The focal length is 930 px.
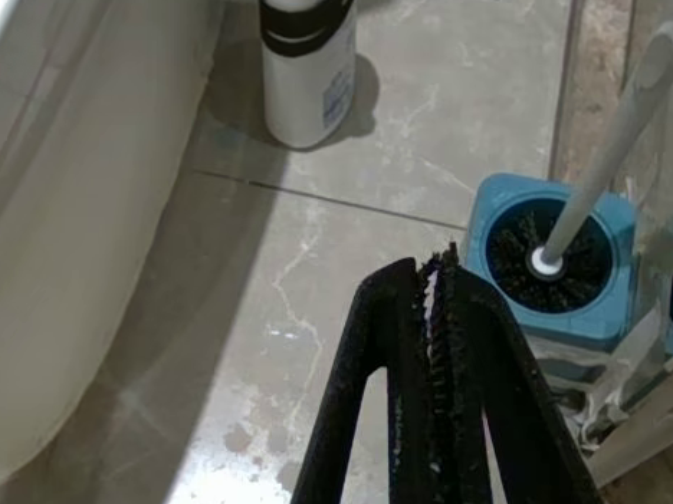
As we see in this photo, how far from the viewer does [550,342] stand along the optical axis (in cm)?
56.0

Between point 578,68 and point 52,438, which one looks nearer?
point 52,438

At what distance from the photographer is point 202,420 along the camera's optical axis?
69.1cm

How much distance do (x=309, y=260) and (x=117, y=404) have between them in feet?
0.618

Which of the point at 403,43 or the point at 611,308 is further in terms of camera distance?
the point at 403,43

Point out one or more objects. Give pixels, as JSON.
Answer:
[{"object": "toilet brush", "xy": [656, 63]}]

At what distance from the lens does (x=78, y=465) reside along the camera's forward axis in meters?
0.674

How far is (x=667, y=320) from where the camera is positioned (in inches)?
19.03

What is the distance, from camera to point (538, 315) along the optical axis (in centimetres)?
55.2

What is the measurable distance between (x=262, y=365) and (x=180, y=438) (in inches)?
3.28

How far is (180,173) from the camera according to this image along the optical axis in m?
0.775

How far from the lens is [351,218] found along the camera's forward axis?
0.765 m

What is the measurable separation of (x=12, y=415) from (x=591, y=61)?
1.744ft

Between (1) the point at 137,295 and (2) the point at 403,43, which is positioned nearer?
(1) the point at 137,295

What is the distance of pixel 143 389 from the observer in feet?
2.295

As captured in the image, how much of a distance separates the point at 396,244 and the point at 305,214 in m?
0.078

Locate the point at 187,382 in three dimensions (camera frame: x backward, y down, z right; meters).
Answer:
(-0.703, 0.101, -0.114)

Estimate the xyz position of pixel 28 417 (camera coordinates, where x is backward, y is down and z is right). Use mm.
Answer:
(-634, 115, -214)
